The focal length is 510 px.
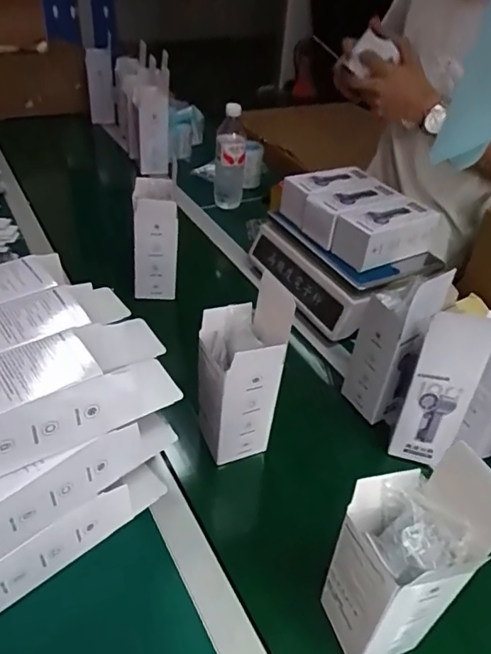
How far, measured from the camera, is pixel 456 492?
1.360 ft

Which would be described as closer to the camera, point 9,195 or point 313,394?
point 313,394

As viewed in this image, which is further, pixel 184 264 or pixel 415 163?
pixel 184 264

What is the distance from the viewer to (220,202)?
1.176 metres

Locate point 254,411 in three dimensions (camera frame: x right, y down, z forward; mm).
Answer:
(11, 101, 616)

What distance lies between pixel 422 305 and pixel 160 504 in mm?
391

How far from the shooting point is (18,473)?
1.526ft

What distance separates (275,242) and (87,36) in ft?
2.977

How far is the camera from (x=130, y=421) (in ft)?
1.720

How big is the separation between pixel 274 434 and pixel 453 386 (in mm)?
533

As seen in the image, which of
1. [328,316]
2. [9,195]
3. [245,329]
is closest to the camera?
[245,329]

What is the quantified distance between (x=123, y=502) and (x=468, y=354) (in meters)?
0.412

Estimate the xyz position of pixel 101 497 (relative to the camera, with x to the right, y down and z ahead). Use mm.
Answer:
(-151, 179, 538)

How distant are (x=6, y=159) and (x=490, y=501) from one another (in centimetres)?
163.7

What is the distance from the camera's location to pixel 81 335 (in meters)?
0.523

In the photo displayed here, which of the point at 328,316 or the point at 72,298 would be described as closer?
the point at 72,298

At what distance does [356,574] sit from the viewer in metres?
0.451

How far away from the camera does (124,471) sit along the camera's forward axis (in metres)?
0.551

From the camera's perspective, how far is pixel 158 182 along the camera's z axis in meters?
0.862

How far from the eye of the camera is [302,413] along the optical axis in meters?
1.029

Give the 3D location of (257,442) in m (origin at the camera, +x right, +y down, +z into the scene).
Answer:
(0.016, 0.147, 0.657)

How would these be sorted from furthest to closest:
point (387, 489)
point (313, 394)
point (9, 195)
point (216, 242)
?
point (216, 242) → point (9, 195) → point (313, 394) → point (387, 489)

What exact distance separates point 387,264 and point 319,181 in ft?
0.650
